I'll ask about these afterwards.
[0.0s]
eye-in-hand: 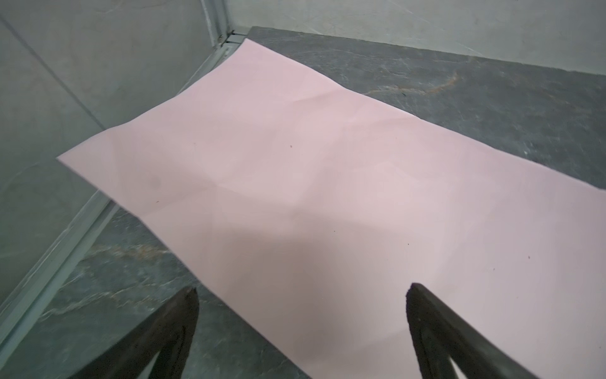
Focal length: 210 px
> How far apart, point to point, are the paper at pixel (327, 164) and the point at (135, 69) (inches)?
Around 10.8 in
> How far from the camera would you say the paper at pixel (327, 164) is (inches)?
Around 8.7 in
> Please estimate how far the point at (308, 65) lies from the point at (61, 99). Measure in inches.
Around 11.2 in
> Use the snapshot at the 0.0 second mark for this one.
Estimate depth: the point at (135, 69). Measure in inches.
Around 10.8 in
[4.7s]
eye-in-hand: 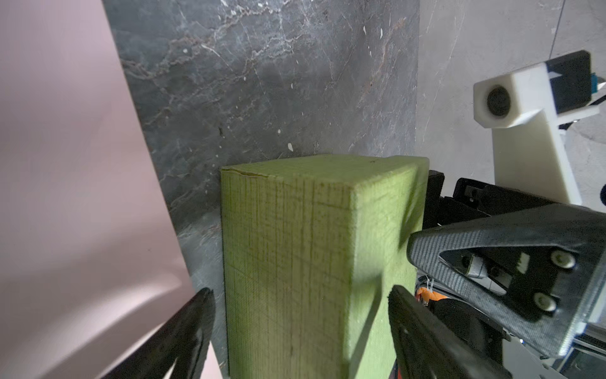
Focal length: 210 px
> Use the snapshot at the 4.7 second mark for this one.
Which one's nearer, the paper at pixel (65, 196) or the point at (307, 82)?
The paper at pixel (65, 196)
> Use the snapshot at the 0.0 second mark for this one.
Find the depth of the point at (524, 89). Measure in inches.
Around 11.9 in
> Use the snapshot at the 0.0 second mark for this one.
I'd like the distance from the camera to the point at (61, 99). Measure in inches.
Around 8.1 in
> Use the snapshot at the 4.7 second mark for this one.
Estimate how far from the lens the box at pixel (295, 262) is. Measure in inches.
Around 3.3 in
